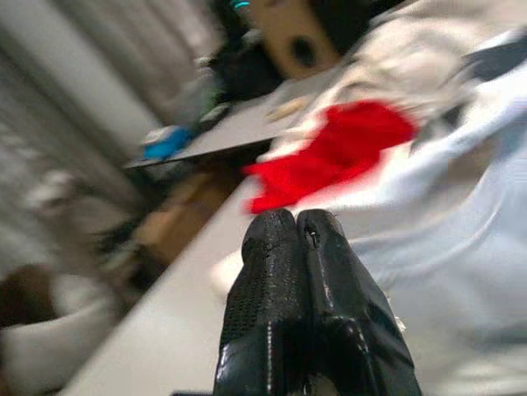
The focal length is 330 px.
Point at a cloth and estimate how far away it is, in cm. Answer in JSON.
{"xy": [359, 129], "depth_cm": 47.7}
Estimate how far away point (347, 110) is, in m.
0.503
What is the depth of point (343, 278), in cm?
6.3
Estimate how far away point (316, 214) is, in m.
0.086
